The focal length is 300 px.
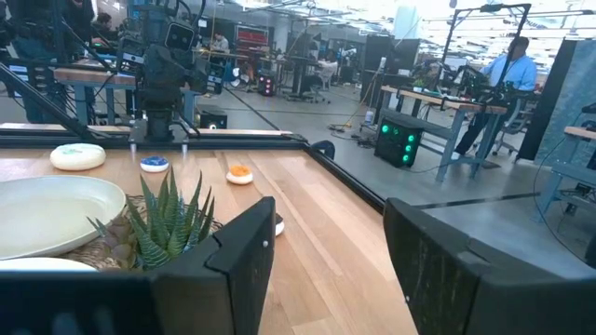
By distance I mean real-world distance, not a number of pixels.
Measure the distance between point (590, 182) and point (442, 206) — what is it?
993 mm

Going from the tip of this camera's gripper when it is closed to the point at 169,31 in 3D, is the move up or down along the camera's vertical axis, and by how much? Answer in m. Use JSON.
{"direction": "up", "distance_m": 0.267}

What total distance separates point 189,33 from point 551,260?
8.725 feet

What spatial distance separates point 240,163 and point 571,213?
3.517 meters

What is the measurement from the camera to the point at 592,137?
200.4 centimetres

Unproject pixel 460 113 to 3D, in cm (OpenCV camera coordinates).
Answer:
(165.7, -54.5, 303.7)

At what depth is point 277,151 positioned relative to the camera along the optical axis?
31.46 inches

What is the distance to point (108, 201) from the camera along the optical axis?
0.426m

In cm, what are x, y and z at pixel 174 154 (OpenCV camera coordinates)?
(-27.4, -2.7, 67.9)

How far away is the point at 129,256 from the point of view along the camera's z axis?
22.1 centimetres

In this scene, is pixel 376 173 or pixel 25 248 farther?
pixel 376 173

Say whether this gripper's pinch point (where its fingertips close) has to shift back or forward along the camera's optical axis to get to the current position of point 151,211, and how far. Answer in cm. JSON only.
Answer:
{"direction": "forward", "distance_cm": 15.8}

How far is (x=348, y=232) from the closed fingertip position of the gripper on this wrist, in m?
0.380

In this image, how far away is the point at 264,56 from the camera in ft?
16.378

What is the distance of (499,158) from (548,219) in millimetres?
1700

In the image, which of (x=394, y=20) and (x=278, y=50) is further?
(x=278, y=50)

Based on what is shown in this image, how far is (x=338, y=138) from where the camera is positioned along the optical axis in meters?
4.372

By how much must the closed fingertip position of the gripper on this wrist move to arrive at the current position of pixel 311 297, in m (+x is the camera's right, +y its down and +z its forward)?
(0.006, 0.127, 0.226)

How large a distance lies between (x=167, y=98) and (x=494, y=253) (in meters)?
0.705

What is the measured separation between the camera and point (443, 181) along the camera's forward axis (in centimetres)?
325.3

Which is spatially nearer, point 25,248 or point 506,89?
point 25,248

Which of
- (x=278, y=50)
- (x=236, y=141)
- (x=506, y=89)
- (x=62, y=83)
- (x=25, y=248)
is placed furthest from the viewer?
(x=278, y=50)

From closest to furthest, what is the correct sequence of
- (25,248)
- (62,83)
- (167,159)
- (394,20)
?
(25,248) → (167,159) → (62,83) → (394,20)

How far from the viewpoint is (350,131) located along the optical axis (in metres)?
4.475

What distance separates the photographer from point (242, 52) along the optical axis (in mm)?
4958

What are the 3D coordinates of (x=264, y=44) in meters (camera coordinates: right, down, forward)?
(-0.518, -2.013, 4.942)

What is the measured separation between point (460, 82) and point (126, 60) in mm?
3472
